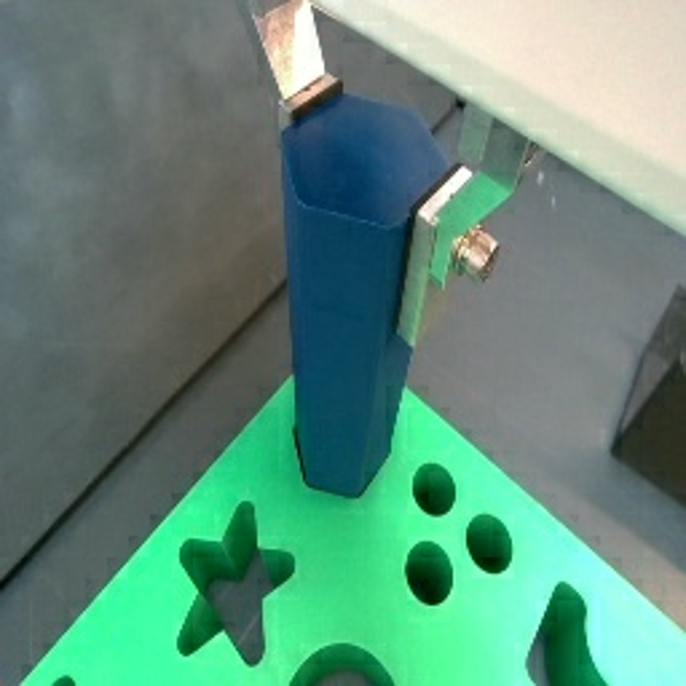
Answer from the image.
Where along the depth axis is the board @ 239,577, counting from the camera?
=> 23.5 centimeters
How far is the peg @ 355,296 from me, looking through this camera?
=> 12.3 centimeters
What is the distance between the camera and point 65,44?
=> 26.1 centimeters
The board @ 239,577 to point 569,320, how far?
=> 28.1 centimeters
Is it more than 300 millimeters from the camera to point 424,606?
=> nope
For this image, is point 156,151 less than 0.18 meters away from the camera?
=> nope
